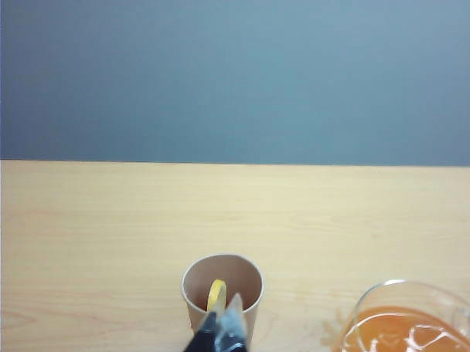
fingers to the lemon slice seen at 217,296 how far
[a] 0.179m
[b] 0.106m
a

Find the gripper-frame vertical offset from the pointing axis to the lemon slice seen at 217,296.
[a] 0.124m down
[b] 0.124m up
a

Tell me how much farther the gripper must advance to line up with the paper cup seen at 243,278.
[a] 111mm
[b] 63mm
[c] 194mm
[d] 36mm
c

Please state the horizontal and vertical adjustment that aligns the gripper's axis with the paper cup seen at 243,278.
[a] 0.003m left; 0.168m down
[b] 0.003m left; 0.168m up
a

